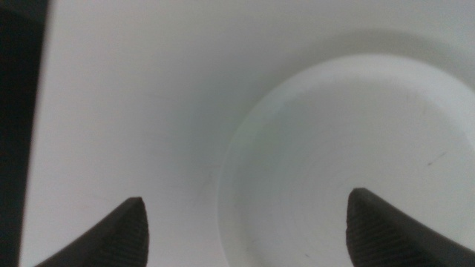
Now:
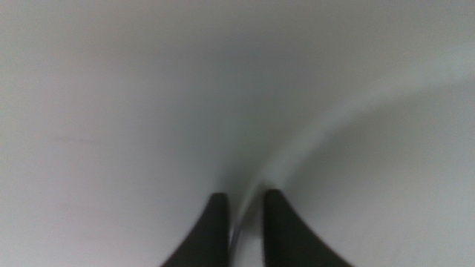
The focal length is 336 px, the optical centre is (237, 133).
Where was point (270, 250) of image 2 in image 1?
on the gripper
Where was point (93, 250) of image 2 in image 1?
[166, 167]
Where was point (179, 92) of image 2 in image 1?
[220, 90]
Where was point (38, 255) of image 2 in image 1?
[137, 167]
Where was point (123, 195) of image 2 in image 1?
[186, 138]
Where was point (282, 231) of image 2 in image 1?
on the gripper
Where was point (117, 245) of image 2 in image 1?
[179, 165]
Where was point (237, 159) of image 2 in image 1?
[244, 125]
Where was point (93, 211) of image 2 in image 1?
[170, 145]
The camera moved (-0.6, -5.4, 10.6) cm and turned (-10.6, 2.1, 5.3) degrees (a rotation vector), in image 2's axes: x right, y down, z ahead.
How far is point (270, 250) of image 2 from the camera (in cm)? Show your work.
Match in image 1: it moves with the camera, so can't triangulate
Depth by eye ≈ 9.9 cm
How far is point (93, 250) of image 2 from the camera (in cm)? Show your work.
Match in image 1: (166, 167)
Lens distortion: small
Without the rotation = (166, 167) rotated by (10.6, -2.1, -5.3) degrees = (154, 112)
Disparity in y = 112 - 250 = -138 px
Pixels from centre = 112 - 133 = -21 px
Depth = (focal length * move down - pixels from centre * move ahead) / disparity = (336 * (-5.4) - (-21) * 10.6) / (-138) = (-1814.4 - (-222.6)) / (-138) = -1591.8 / (-138) = 11.5 cm
